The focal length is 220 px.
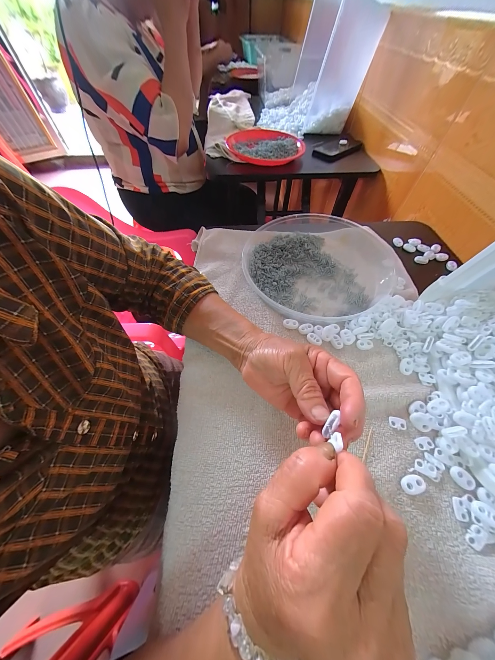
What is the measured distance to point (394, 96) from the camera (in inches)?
24.70

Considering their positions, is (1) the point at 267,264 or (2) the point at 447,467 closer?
(2) the point at 447,467

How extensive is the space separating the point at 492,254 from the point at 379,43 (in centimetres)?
88.6

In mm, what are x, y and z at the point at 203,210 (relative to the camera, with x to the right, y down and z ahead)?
(-176, -482, 873)

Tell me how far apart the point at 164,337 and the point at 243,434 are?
46.8cm

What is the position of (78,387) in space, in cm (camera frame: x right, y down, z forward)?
(-16.0, 5.4, 20.3)

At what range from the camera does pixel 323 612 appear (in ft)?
0.274

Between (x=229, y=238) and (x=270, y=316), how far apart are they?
0.199 metres

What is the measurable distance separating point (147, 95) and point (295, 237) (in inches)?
23.59

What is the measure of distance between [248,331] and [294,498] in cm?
15.5

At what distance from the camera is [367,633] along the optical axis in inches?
3.29

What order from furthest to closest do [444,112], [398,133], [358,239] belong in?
[398,133], [444,112], [358,239]

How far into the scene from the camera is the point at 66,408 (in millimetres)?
195

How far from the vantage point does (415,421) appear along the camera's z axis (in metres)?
0.245

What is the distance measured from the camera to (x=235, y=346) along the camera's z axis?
0.789 feet

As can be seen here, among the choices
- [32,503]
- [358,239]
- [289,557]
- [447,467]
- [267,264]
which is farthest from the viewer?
[358,239]

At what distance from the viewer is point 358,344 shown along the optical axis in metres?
0.300

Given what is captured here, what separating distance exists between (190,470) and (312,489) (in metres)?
0.152

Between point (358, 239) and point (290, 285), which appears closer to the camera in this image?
point (290, 285)

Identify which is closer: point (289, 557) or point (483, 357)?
point (289, 557)

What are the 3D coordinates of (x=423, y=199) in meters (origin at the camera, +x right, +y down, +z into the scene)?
(0.406, -0.302, 0.499)

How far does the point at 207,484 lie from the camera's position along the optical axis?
8.52 inches

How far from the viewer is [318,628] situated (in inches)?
3.21
